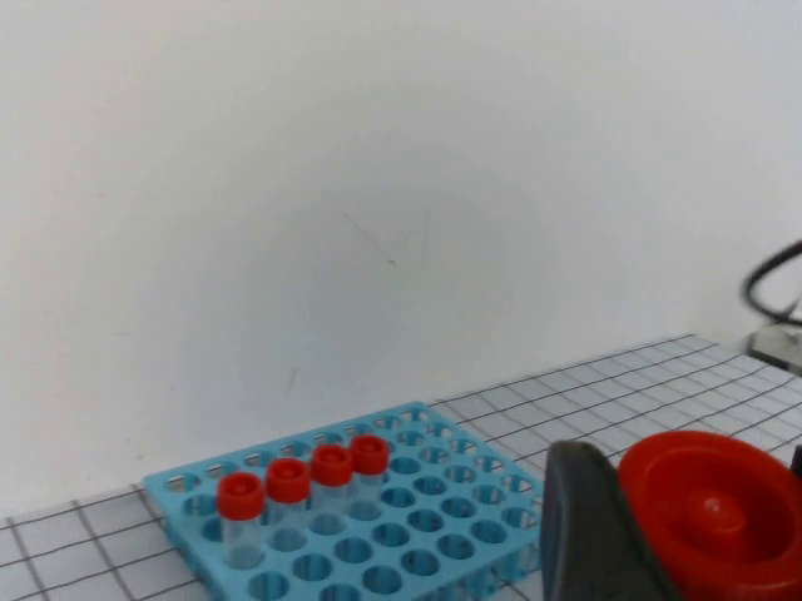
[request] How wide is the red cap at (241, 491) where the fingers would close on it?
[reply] About 0.030 metres
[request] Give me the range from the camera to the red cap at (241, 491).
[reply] About 0.513 metres
